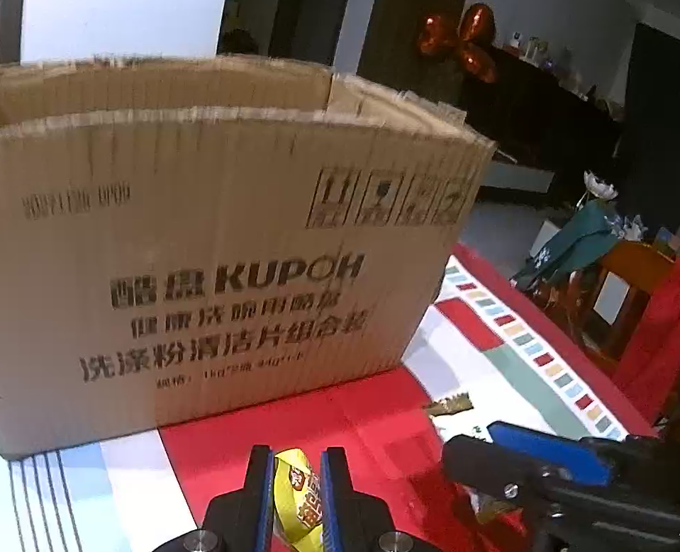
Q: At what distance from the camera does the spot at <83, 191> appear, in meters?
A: Depth: 0.106 m.
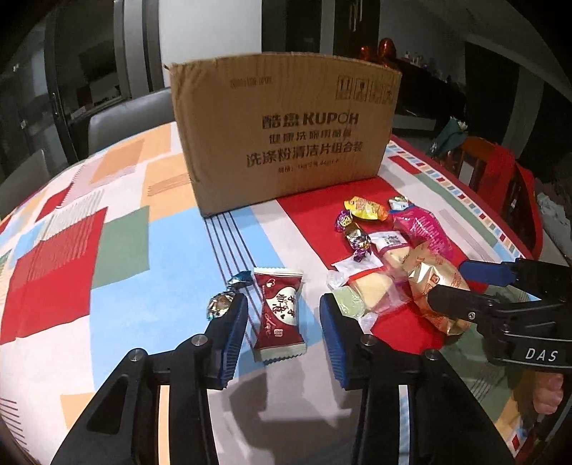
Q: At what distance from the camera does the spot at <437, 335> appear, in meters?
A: Depth: 0.129 m.
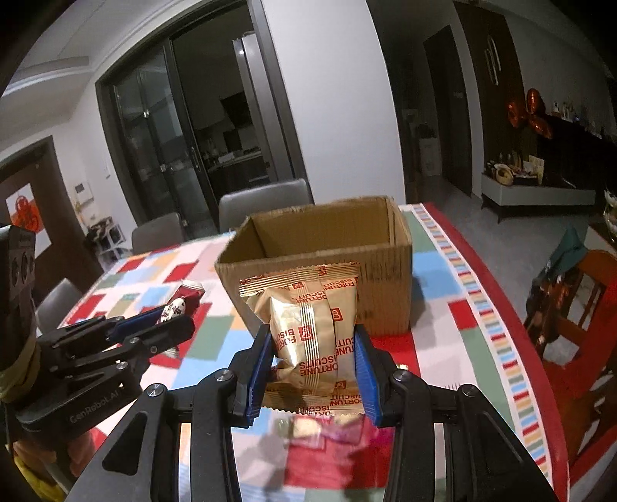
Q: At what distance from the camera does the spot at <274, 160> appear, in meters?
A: Depth: 1.543 m.
